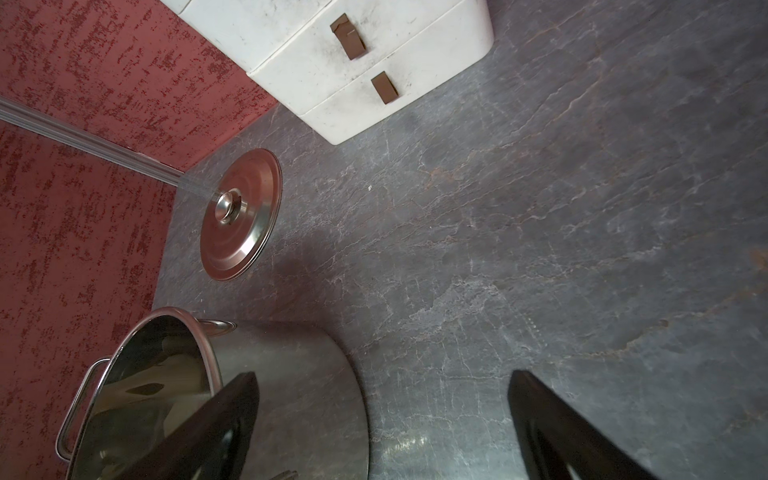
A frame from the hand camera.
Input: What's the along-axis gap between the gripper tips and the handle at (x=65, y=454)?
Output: The remaining forward travel before the fingers are even with the handle at (x=65, y=454) is 0.091 meters.
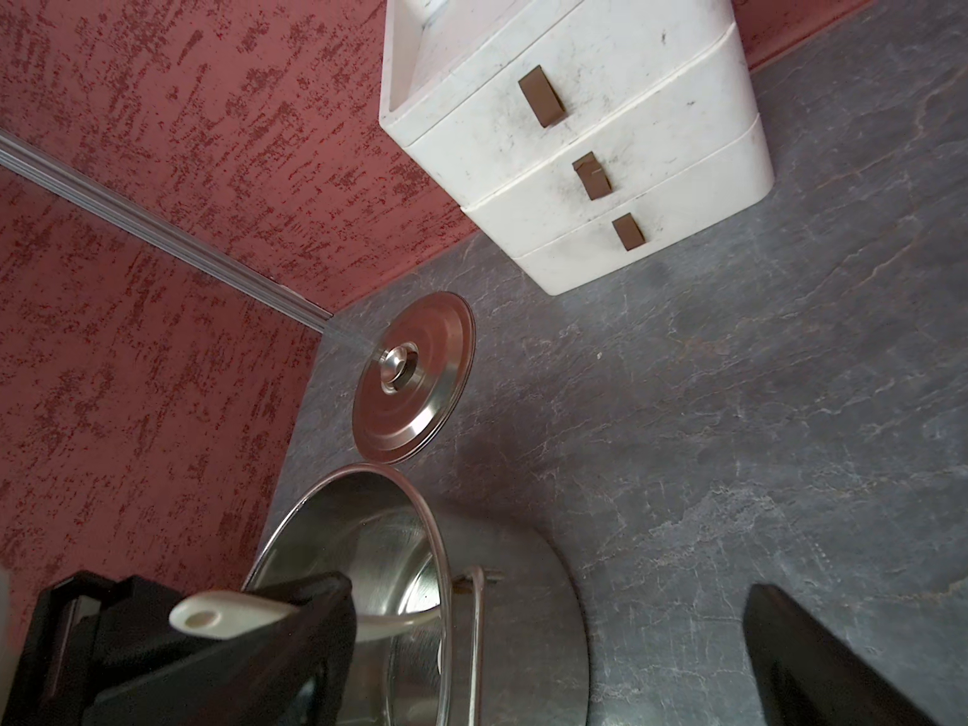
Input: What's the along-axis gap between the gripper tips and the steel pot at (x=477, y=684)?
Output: The remaining forward travel before the fingers are even with the steel pot at (x=477, y=684) is 0.053 meters.
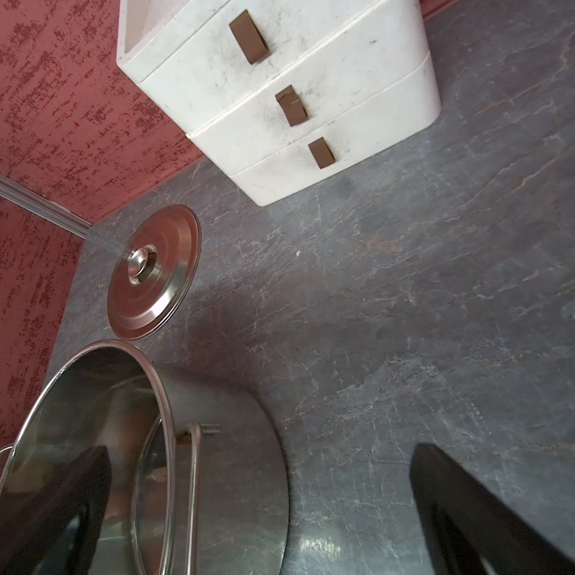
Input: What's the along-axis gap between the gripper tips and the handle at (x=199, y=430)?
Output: The remaining forward travel before the fingers are even with the handle at (x=199, y=430) is 0.104 meters.
